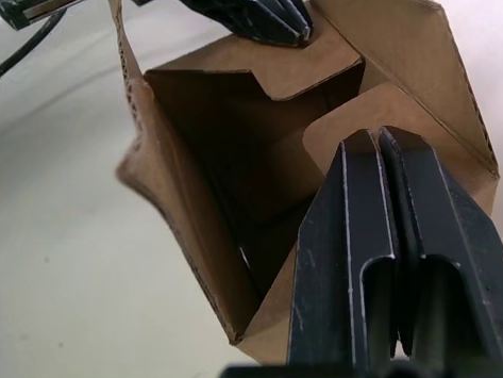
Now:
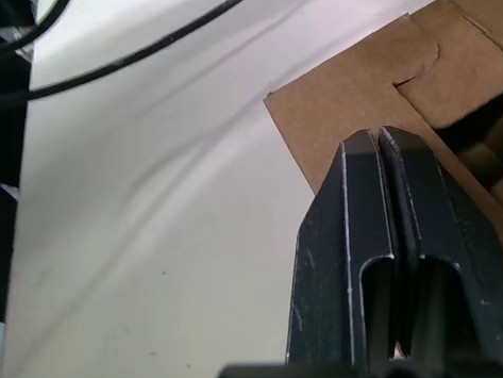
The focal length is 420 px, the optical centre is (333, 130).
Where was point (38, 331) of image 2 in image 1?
out of view
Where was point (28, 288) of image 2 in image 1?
out of view
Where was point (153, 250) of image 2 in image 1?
[29, 236]
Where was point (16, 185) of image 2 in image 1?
out of view
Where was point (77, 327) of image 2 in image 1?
out of view
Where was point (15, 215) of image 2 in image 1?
out of view
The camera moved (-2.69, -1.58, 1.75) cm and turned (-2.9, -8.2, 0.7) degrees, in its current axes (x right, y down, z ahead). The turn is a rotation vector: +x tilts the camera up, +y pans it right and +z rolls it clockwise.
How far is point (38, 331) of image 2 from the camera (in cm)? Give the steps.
Same point in image 1: out of view, so can't triangulate
Depth by eye: about 18.4 cm
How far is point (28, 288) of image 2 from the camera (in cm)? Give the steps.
Same point in image 1: out of view, so can't triangulate
Depth by eye: about 20.0 cm
